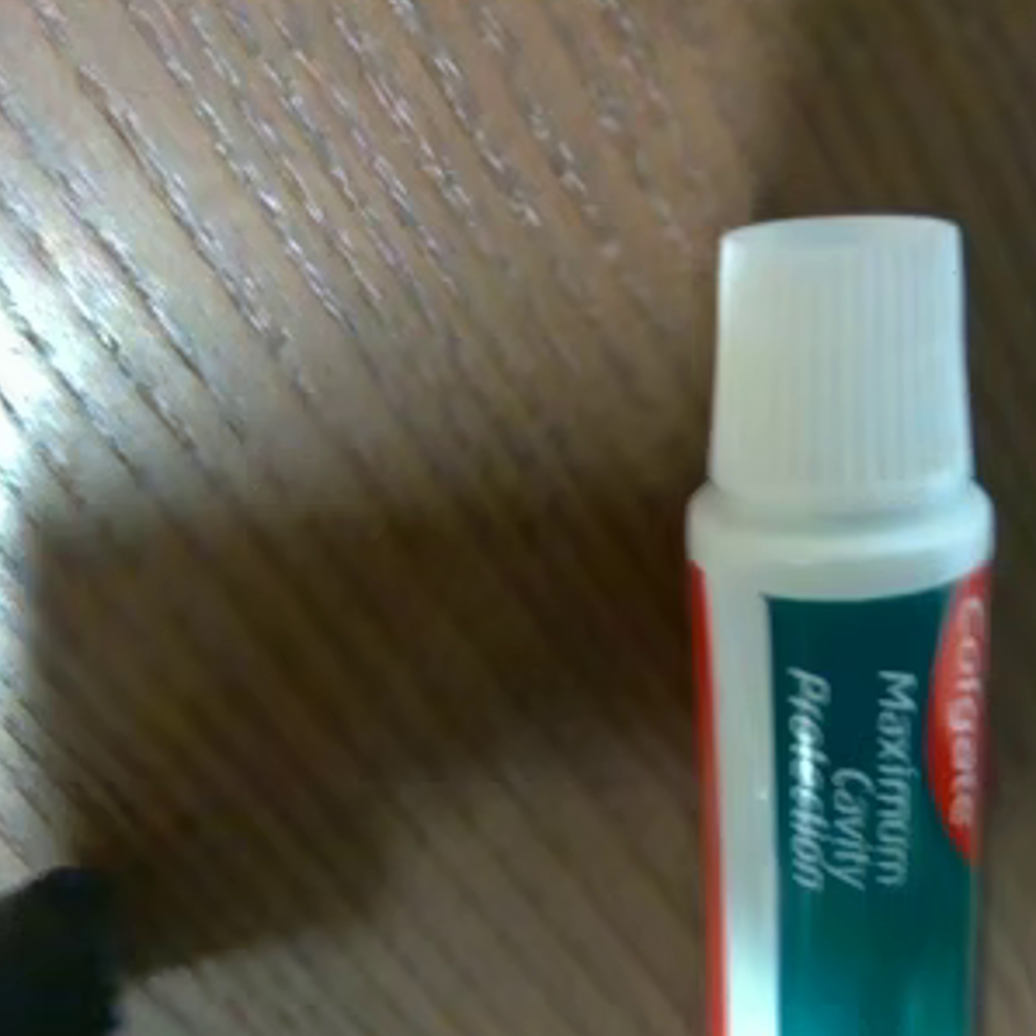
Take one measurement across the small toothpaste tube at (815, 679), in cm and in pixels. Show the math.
Real span ≈ 2.1 cm
Edges: (700, 679), (982, 679)
Span in the image = 982 - 700 = 282 px
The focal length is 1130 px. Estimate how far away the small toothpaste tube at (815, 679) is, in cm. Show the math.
Distance from the camera = focal length × real span / span in the image = 1130 × 2.1 / 282 = 8.4 cm
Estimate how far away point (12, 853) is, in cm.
9.7
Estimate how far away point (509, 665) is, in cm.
9.9
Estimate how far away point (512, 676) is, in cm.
9.9
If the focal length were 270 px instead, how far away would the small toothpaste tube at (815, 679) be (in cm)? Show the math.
Distance from the camera = focal length × real span / span in the image = 270 × 2.1 / 282 = 2.0 cm
